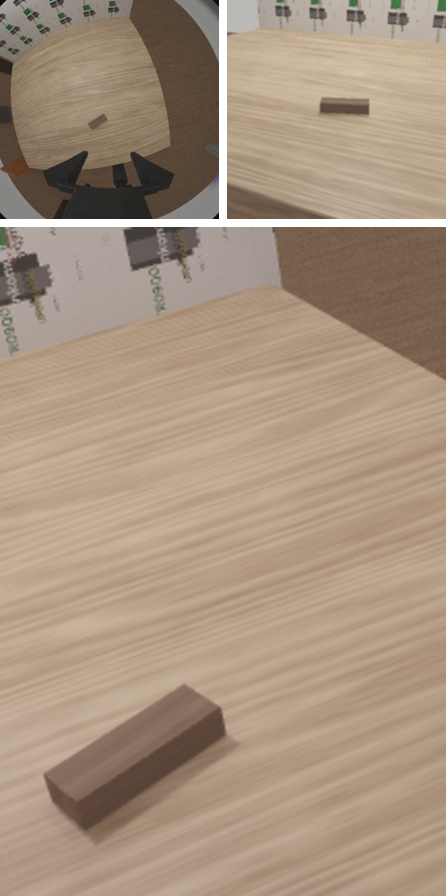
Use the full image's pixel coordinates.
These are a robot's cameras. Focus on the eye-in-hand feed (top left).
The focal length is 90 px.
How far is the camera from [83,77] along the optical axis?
0.46 m

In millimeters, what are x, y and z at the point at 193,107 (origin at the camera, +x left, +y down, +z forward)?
(-1735, -36, 1385)

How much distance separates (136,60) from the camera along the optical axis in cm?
45.5

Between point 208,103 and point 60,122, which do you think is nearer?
point 60,122

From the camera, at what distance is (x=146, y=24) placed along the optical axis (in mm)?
1371

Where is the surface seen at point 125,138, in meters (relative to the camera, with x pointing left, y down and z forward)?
(-0.083, 0.151, 0.458)

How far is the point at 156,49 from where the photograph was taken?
1.38 m

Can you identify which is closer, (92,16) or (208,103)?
(92,16)

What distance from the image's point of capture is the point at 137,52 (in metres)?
0.46

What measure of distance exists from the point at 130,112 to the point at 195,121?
1.97m

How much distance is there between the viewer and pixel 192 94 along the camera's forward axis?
4.537 ft

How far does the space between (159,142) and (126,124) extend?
230 millimetres

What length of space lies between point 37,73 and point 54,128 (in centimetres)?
37.5

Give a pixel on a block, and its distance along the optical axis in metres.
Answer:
(97, 121), 0.438 metres

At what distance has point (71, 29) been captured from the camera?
453 mm

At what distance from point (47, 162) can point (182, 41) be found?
3164 millimetres

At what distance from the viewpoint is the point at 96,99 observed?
0.46 m

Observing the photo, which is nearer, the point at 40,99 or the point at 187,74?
the point at 40,99
